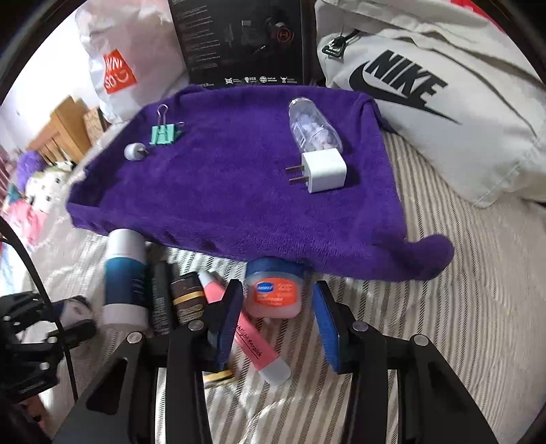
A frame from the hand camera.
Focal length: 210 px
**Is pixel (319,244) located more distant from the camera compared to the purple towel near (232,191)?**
No.

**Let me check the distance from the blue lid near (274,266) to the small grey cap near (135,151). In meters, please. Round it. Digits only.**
0.23

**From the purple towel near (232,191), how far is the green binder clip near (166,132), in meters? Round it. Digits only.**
0.15

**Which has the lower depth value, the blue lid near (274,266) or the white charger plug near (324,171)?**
blue lid

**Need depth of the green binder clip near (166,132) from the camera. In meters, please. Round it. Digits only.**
0.22

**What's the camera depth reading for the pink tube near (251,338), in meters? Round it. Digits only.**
0.11

